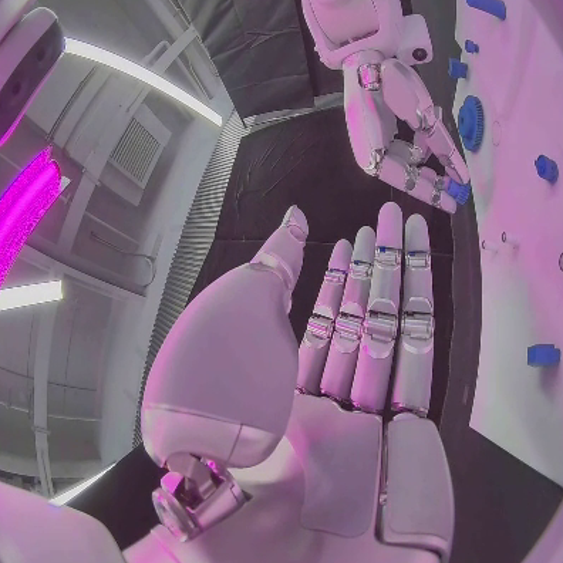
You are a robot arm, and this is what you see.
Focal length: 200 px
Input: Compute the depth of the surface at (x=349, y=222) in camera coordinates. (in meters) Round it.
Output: 0.78 meters
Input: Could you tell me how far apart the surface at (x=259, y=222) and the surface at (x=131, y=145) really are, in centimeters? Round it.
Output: 173 centimeters
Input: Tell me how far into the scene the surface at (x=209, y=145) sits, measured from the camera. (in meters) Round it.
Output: 1.86 meters
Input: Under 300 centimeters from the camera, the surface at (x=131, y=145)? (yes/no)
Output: yes
